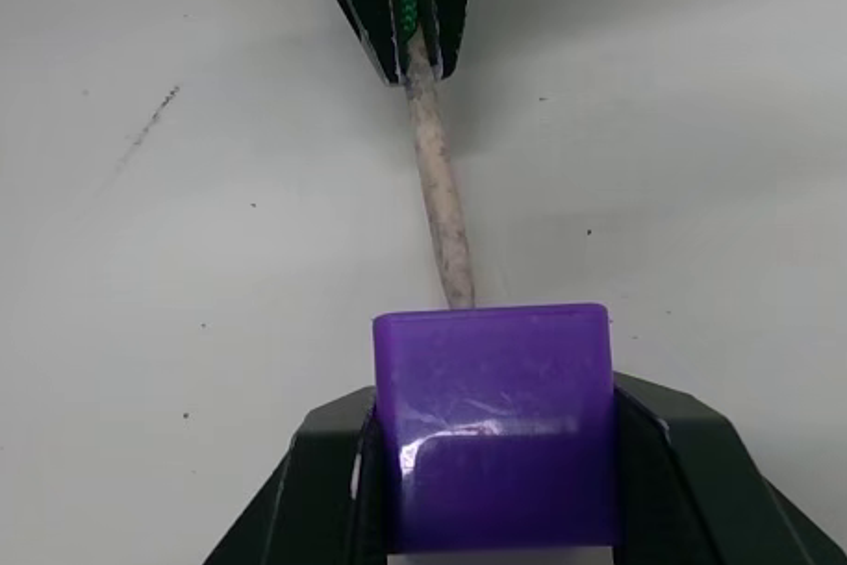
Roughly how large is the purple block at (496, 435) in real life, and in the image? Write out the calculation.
True span ~ 2.7 cm
Endpoints: (492, 309), (500, 546)
Span in the image = sqrt((500 - 492)**2 + (546 - 309)**2) = 237 px
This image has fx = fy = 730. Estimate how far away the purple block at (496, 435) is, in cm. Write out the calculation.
Depth = focal length * true span / span in the image = 730 * 2.7 / 237 = 8.3 cm
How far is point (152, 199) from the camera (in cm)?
12.6
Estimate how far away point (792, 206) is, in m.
0.120
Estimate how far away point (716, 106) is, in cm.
12.6
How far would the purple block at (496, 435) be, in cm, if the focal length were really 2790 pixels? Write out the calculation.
Depth = focal length * true span / span in the image = 2790 * 2.7 / 237 = 31.8 cm
